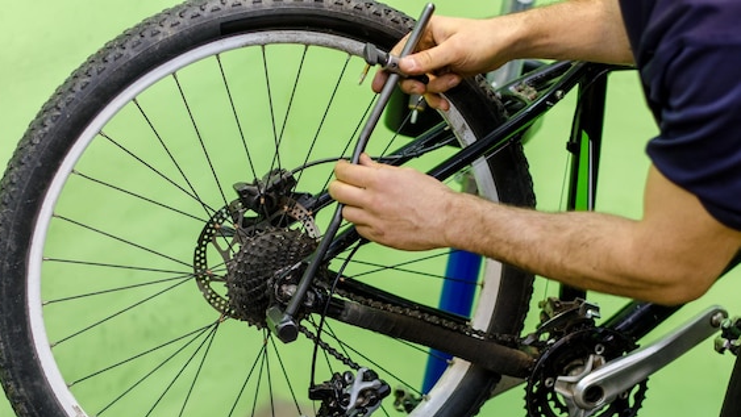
| estimated depth of the bicycle spoke at (119, 313) | 2.0 m. |
